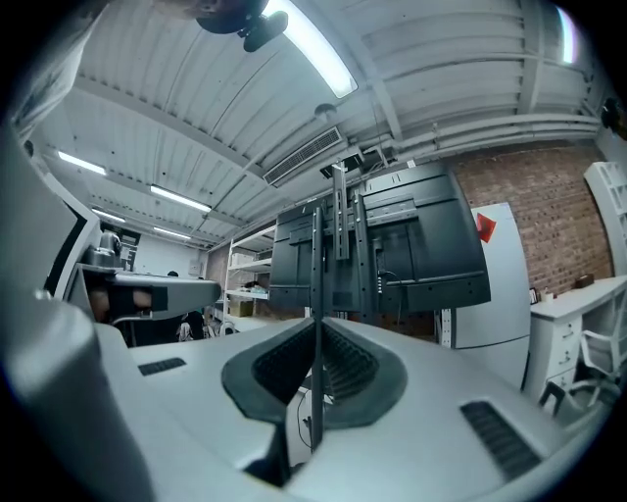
How much more distant than the screen at pixel (392,250) is pixel (248,133)? Use feet. Answer in a sentence.
The depth of pixel (248,133) minus the depth of the screen at pixel (392,250) comes out to 2.9 ft.
How much more distant than pixel (209,149) is pixel (215,170)? Use feet. Answer in a sentence.
The depth of pixel (215,170) minus the depth of pixel (209,149) comes out to 2.0 ft.
How much more distant than pixel (382,127) is pixel (244,158)? Use feet. Answer in a sentence.
The depth of pixel (244,158) minus the depth of pixel (382,127) comes out to 1.2 ft.
How much more distant than pixel (338,192) is pixel (179,222)? Use feet. Answer in a sentence.
The depth of pixel (179,222) minus the depth of pixel (338,192) comes out to 9.2 ft.
Can you estimate how far the screen at pixel (392,250) is from pixel (209,149)? Use feet. Tell me briefly.
Straight-line distance, pixel (209,149) to the screen at pixel (392,250): 7.2 ft.
